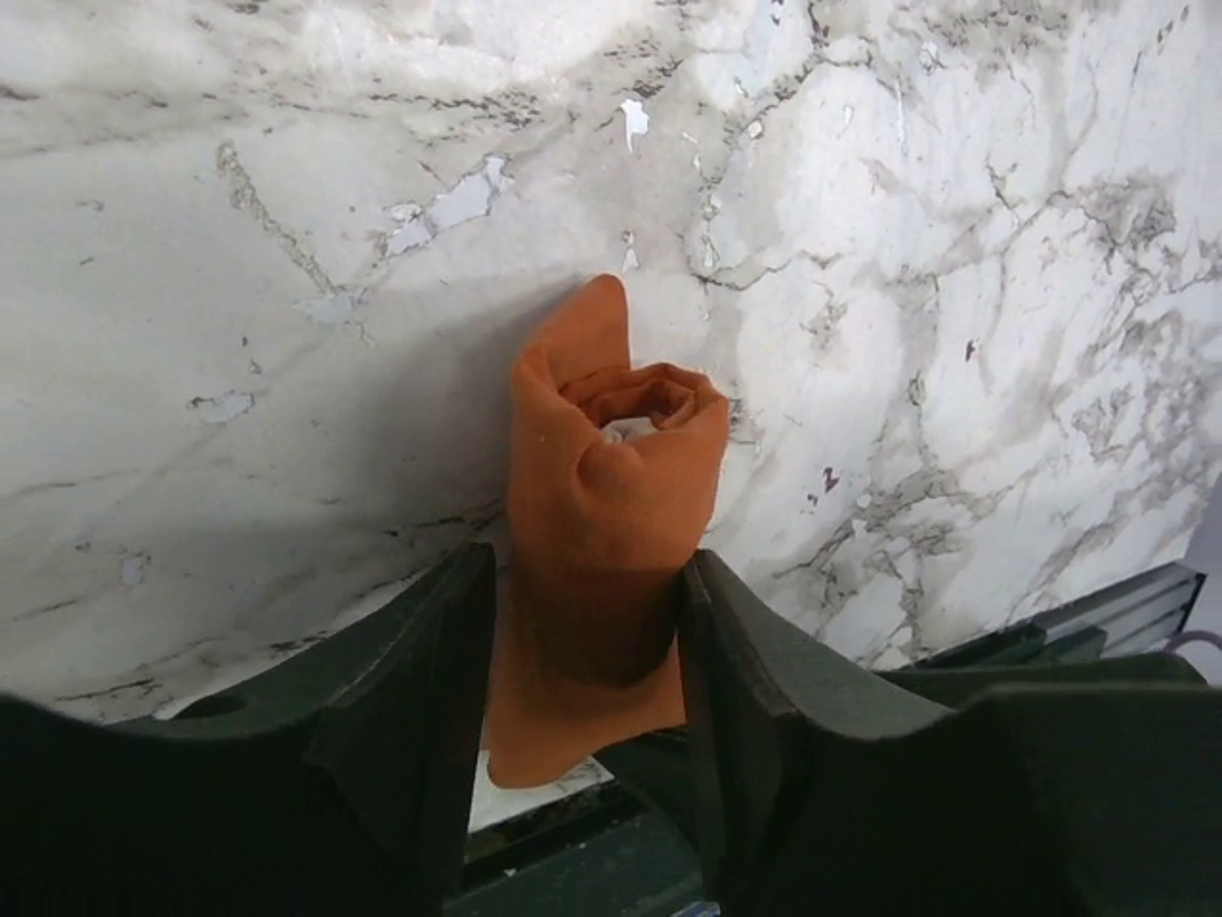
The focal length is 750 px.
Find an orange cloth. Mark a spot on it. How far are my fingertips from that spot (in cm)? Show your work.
Where the fingertips would meet: pixel (583, 562), depth ~ 14.9 cm
Orange cloth: pixel (608, 516), depth ~ 12.4 cm
Ahead = object depth - fingertip depth = 12.4 - 14.9 = -2.5 cm
Right of the fingertips ~ 0.5 cm
Down from the fingertips ~ -1.1 cm
Total distance = sqrt(ahead**2 + right**2 + down**2) = sqrt((-2.5)**2 + 0.5**2 + (-1.1)**2) = 2.8 cm
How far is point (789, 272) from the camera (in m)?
0.195
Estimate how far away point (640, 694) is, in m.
0.154
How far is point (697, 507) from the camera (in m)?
0.134
